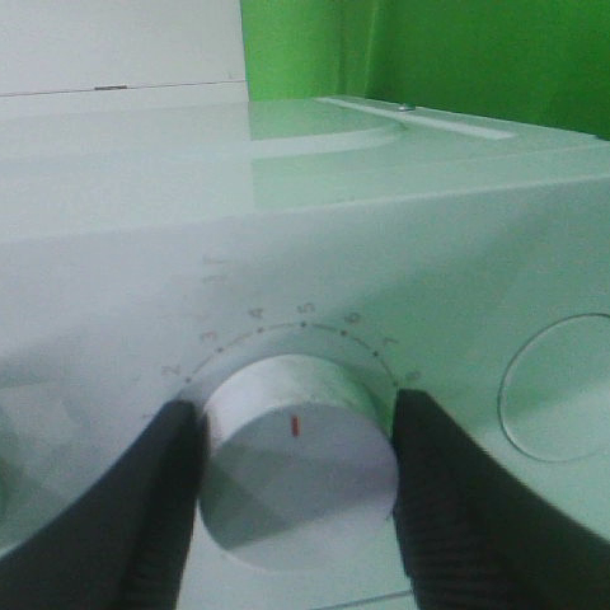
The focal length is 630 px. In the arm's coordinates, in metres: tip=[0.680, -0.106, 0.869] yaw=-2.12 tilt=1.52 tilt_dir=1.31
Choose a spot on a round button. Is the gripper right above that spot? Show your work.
Round button: pixel (573, 389)
Where the gripper would land: (284, 446)
Error right in the image ~ -0.009 m (as if seen from straight overhead; perspective puts the point's pixel right of the landing spot)
Error up in the image ~ 0.004 m
Image right, in the arm's axes = (cos(yaw), sin(yaw)) = (cos(-2.12), sin(-2.12)) = (-0.522, -0.853)
Image up, in the arm's axes = (-sin(yaw), cos(yaw)) = (0.853, -0.522)
Move = error right * image right + error up * image up = -0.009 * (-0.522, -0.853) + 0.004 * (0.853, -0.522) = (0.008, 0.006) m
Target = tip + move = (0.680, -0.106) + (0.008, 0.006) = (0.688, -0.100) m
Distance to move = sqrt(0.008**2 + 0.006**2) = 0.010 m
Lined up (within 0.02 m)? 0.010 < 0.02, so yes
